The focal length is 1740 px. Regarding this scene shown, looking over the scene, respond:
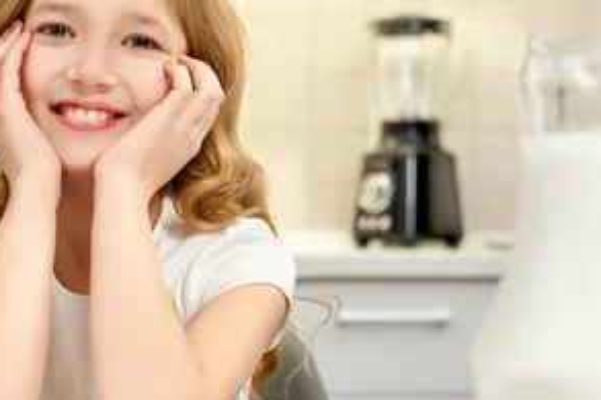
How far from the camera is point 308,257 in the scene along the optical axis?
2827mm

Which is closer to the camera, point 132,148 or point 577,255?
point 577,255

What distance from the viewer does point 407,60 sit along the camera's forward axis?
3290 mm

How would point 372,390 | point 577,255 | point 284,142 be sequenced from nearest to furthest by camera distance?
point 577,255
point 372,390
point 284,142

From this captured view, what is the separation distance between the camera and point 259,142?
3.44 m

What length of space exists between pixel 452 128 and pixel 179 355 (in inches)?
83.8

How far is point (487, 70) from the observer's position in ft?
11.4

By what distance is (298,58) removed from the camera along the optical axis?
345 centimetres

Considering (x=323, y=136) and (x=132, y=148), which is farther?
(x=323, y=136)

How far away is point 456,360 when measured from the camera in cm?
289

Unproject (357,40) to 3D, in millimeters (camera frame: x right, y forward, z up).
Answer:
(113, 3461, 316)

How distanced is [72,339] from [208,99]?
0.27m

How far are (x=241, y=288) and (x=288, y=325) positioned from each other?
0.18m

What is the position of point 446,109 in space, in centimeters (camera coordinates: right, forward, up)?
(28, 342, 18)

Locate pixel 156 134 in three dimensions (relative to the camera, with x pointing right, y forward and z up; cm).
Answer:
(-13, 156, 6)

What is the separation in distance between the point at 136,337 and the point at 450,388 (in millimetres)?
1579

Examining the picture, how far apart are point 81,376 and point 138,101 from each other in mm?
271

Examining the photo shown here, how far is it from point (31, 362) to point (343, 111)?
212 cm

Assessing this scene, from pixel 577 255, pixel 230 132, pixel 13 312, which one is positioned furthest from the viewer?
pixel 230 132

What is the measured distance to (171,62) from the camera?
1651 mm

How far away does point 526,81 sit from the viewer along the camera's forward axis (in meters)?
0.88

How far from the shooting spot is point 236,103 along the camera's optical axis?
6.04 feet

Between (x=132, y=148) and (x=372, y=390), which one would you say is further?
(x=372, y=390)
